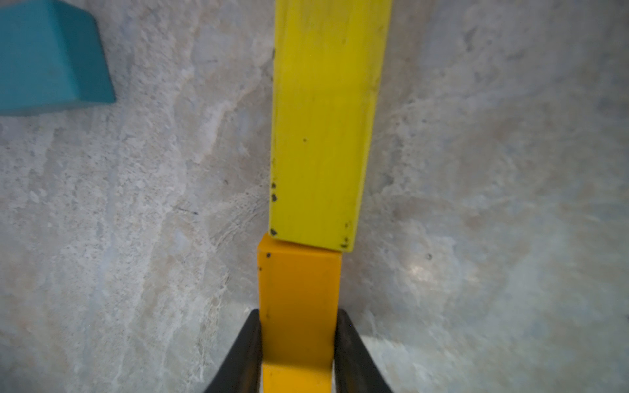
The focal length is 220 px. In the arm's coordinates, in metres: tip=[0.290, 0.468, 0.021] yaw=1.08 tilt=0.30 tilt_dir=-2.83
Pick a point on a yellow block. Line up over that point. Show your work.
Yellow block: at (330, 34)
Going straight down, the gripper lands at: (302, 322)
Gap right in the image ≈ 0.009 m
Gap up in the image ≈ 0.097 m
Image right, in the arm's axes = (cos(yaw), sin(yaw)) = (cos(1.08), sin(1.08)) = (0.471, 0.882)
Image up, in the arm's axes = (-sin(yaw), cos(yaw)) = (-0.882, 0.471)
Move = gap right · image right + gap up · image up = 0.009 · (0.471, 0.882) + 0.097 · (-0.882, 0.471) = (-0.081, 0.054) m
Target = tip + move = (0.290, 0.468) + (-0.081, 0.054) = (0.209, 0.522) m
Length of the move = √((-0.081)² + 0.054²) = 0.097 m
Lined up to begin with (within 0.02 m)? 0.097 ≥ 0.02, so no
